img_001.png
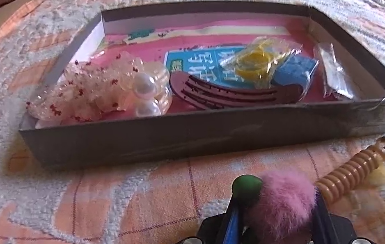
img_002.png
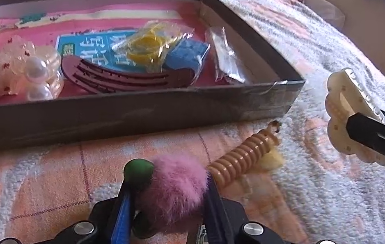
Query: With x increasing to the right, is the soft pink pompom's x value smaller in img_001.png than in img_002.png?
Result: No.
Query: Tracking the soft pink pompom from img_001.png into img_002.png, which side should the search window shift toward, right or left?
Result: Left.
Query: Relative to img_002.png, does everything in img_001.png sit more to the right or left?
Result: Right.
